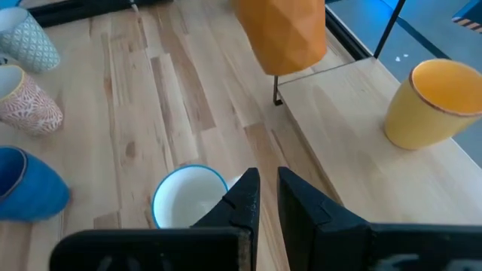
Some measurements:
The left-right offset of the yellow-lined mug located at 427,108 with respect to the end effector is 19.0 centimeters to the right.
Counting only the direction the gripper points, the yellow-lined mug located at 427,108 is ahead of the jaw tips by 16.5 centimeters.
